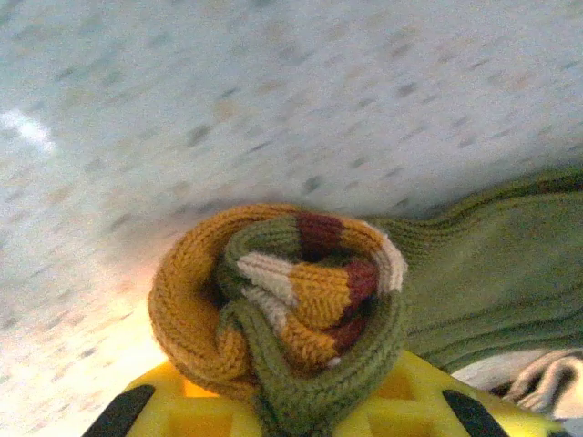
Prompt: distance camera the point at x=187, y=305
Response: 72 mm

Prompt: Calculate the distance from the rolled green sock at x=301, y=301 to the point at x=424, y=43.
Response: 57 mm

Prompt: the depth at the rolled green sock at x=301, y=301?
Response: 68 mm

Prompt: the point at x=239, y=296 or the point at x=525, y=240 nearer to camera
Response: the point at x=239, y=296

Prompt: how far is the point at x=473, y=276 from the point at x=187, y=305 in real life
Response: 89 mm

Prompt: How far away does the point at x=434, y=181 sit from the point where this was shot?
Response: 92 mm

